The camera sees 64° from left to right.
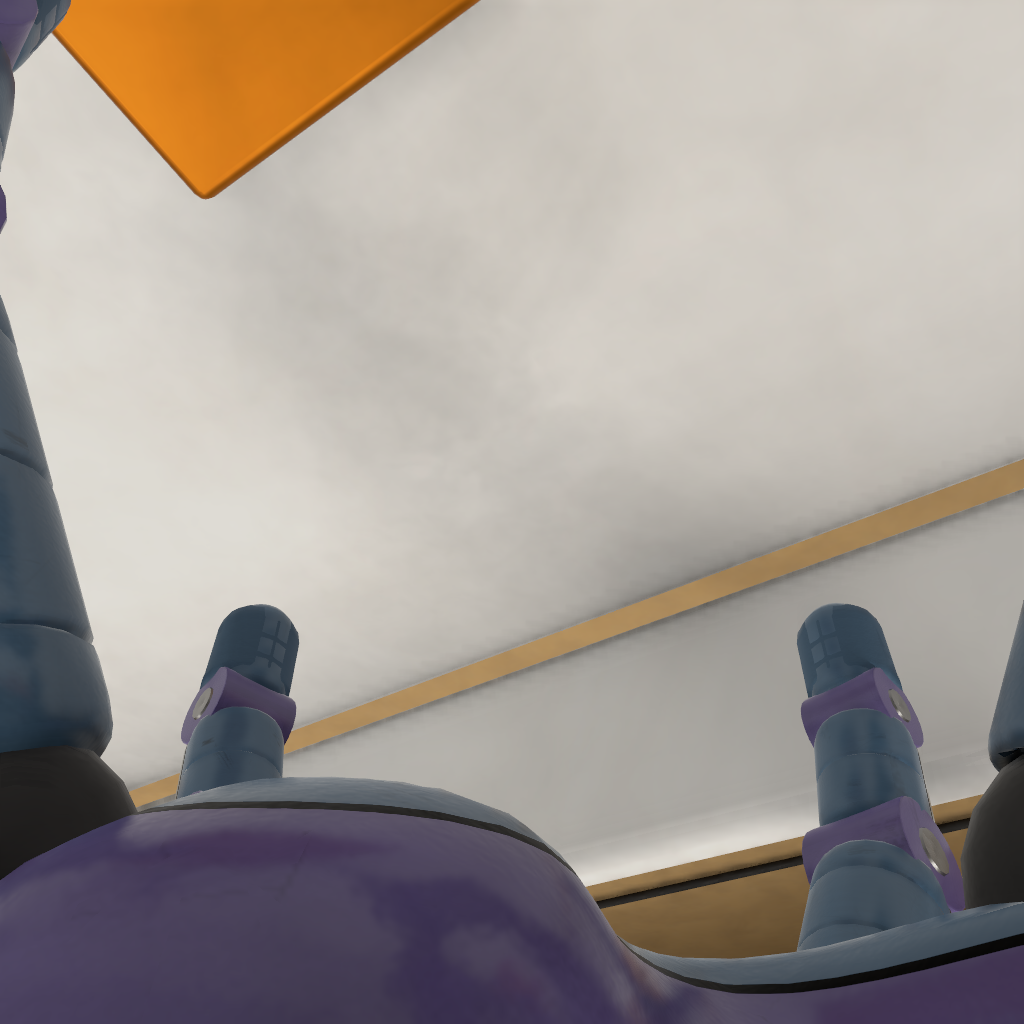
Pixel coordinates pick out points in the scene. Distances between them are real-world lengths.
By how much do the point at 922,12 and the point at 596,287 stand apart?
20.2cm

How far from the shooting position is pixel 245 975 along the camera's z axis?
0.091 ft

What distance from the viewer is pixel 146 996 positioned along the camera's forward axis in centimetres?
2.7

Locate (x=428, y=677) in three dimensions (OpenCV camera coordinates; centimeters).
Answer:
(-7.7, 15.3, 75.8)

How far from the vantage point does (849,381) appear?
52.6 centimetres

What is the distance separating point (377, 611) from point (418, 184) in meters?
0.365

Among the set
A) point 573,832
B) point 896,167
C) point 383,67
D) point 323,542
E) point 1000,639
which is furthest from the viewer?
point 323,542

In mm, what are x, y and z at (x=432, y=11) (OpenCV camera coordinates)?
(-29, -183, 299)

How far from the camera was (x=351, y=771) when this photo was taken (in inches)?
29.87

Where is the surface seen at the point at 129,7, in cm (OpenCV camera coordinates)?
(-14.0, -18.5, 30.0)

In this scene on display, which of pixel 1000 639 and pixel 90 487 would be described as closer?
pixel 1000 639

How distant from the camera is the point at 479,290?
1.601 ft

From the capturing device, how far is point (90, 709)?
6.0cm

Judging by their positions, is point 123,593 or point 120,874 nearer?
point 120,874

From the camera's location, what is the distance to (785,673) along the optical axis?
0.578m

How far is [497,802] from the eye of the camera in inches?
25.32

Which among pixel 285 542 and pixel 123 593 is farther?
pixel 123 593

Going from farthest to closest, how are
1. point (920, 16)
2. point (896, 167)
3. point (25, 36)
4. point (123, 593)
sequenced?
1. point (123, 593)
2. point (896, 167)
3. point (920, 16)
4. point (25, 36)

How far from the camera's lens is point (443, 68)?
16.01 inches

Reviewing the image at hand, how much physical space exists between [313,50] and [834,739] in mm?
296

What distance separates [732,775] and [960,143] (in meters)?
0.398

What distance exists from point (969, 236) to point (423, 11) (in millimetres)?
331

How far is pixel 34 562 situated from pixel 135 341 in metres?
0.511
